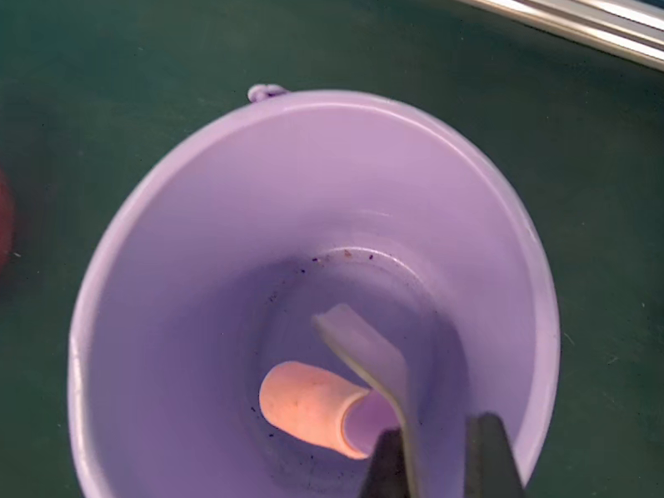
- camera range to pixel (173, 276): 315 mm
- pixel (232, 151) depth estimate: 292 mm
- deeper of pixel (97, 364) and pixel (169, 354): Pixel (169, 354)
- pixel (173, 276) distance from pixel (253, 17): 296 mm
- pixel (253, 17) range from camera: 517 mm
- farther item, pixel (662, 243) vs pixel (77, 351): Pixel (662, 243)
